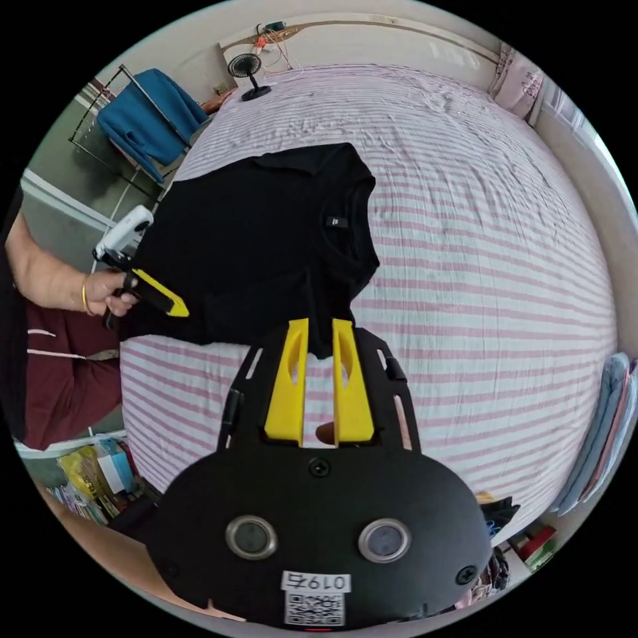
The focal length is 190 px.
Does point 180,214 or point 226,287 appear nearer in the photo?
point 226,287

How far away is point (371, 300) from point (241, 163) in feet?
1.742

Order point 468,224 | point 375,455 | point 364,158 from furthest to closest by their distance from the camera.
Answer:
1. point 364,158
2. point 468,224
3. point 375,455

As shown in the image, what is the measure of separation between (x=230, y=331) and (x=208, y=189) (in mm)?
438

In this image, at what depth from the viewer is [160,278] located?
0.363 metres

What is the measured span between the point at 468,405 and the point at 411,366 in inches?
5.31

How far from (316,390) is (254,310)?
16.8 centimetres

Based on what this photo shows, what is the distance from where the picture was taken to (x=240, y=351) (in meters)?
0.308

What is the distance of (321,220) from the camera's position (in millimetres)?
313

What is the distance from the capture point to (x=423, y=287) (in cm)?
27.5

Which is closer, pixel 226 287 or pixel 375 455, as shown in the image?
pixel 375 455

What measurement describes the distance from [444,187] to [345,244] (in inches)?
11.03

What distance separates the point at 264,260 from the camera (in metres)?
0.322

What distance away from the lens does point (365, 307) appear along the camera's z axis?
0.292 metres

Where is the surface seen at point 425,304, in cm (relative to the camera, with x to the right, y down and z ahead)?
(16.7, -2.9, 27.1)

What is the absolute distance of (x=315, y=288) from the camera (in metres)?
0.299

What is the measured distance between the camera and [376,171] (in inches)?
12.79

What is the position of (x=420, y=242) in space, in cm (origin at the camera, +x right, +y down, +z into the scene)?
(17.4, -14.1, 28.4)

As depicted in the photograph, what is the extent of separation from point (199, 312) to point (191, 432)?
10.09 inches

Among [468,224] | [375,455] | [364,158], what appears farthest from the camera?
[364,158]

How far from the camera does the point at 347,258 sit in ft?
0.945

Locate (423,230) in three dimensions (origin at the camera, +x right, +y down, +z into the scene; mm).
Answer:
(186, -168, 286)

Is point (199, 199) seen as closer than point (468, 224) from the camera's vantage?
No
